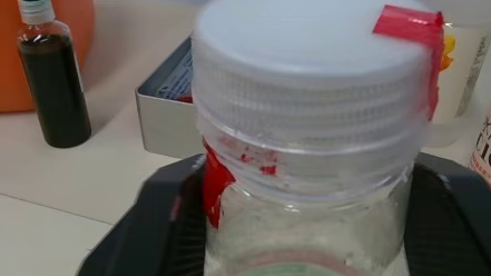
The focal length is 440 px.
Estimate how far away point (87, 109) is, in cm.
36.7
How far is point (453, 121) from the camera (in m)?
0.35
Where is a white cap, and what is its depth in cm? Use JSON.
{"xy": [307, 94], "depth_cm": 6.2}
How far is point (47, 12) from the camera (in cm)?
31.2
